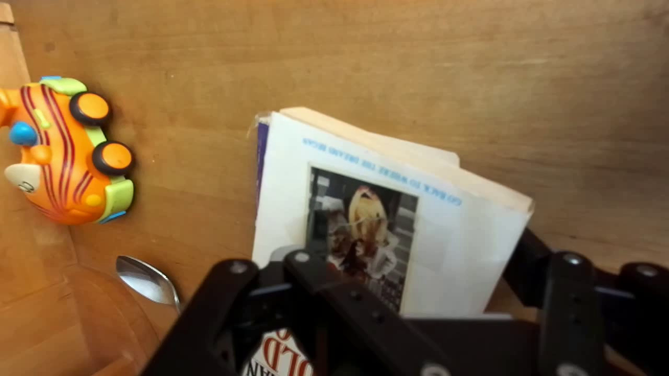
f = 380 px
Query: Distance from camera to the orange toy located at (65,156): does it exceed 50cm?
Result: Nope
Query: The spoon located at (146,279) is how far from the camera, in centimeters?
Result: 33.4
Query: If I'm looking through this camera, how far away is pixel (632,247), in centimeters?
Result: 14.9
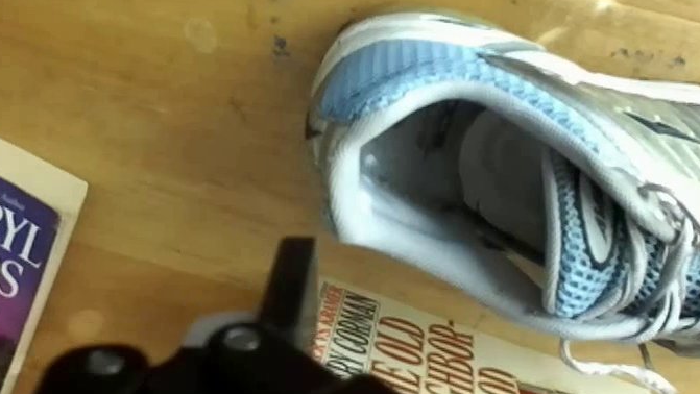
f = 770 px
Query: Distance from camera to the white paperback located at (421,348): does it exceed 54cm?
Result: Nope
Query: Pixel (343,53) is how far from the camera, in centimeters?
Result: 28.3
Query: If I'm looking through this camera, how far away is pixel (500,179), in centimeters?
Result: 28.6
